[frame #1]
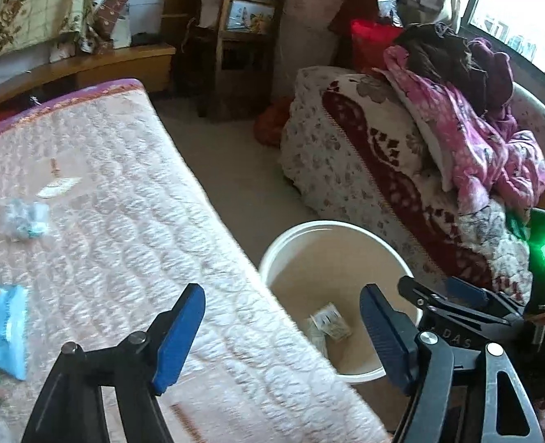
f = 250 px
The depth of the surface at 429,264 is 21.2 inches.
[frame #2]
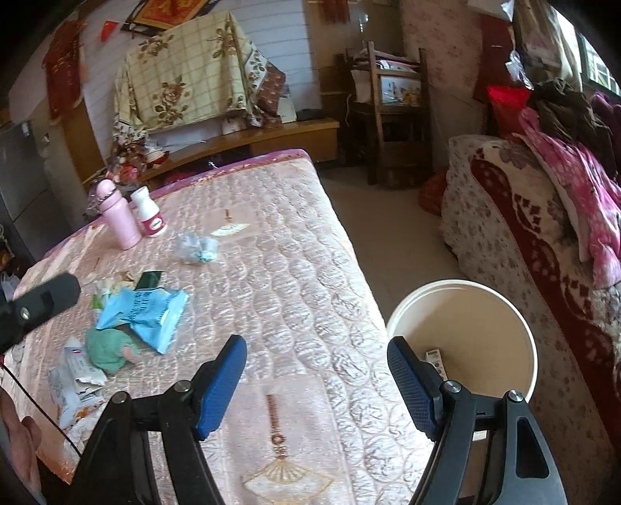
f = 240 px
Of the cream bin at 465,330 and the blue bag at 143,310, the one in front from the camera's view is the blue bag.
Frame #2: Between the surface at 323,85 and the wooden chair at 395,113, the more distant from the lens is the surface at 323,85.
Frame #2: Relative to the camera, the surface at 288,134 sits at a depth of 48.4 inches.
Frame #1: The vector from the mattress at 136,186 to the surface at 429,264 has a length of 25.0 inches.
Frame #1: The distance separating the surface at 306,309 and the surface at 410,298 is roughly 14.4 inches.
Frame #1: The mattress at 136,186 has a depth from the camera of 10.8 inches.
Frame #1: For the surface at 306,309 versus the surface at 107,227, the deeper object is the surface at 306,309.
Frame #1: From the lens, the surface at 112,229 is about 8.9 inches away.
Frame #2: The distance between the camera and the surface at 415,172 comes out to 49.4 inches.
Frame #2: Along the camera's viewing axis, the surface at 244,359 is 4.2 inches out.
